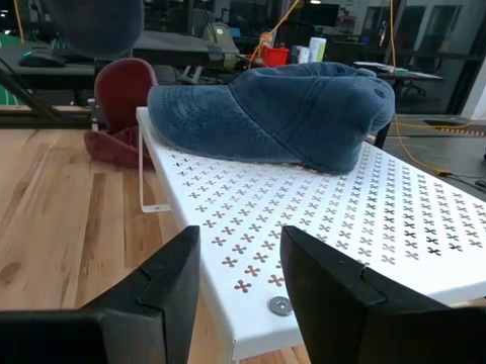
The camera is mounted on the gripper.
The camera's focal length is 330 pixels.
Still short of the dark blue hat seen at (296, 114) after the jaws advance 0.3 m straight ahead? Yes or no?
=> no
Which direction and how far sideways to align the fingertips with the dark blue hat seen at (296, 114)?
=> 0.053 m right
